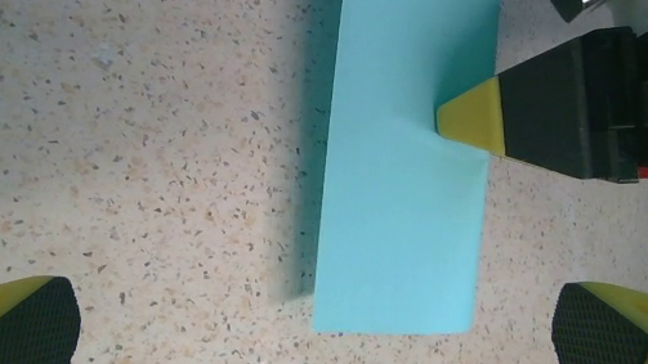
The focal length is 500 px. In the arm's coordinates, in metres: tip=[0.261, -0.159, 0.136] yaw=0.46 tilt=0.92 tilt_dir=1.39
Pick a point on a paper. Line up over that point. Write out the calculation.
Paper: at (403, 193)
Going straight down, the gripper lands at: (112, 265)
Offset right in the picture ≈ 0.127 m
Offset up in the picture ≈ 0.032 m
Picture right, in the arm's axes = (cos(yaw), sin(yaw)) = (cos(0.46), sin(0.46)) = (0.896, 0.444)
Picture up, in the arm's axes = (-sin(yaw), cos(yaw)) = (-0.444, 0.896)
Move = offset right × picture right + offset up × picture up = 0.127 × (0.896, 0.444) + 0.032 × (-0.444, 0.896) = (0.100, 0.085) m
Target = tip + move = (0.261, -0.159) + (0.100, 0.085) = (0.361, -0.074) m
Length of the move = √(0.100² + 0.085²) = 0.131 m
Lined up already (within 0.02 m)? 0.131 ≥ 0.02, so no
